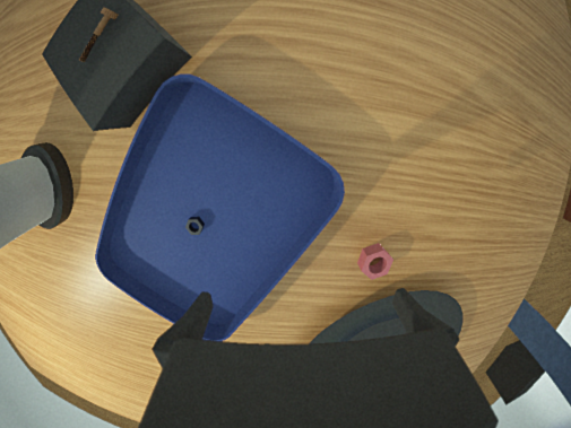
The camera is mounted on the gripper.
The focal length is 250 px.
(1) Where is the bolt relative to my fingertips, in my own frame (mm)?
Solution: The fingertips need to go 124 millimetres left, 164 millimetres up and 13 millimetres forward.
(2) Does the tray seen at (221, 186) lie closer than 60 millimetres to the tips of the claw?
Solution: No
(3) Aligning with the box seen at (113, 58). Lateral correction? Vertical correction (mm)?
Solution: Shift 115 millimetres left and 145 millimetres up.
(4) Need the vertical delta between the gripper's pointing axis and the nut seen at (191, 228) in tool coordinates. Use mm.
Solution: Go 17 millimetres up.
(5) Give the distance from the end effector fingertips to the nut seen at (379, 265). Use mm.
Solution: Distance is 101 millimetres.
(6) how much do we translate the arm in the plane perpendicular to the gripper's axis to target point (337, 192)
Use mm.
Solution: About 25 millimetres right and 48 millimetres up.
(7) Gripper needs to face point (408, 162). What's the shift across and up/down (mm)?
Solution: Translate 87 millimetres right and 70 millimetres up.
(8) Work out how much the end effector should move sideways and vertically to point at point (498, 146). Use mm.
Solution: That's 195 millimetres right and 94 millimetres up.
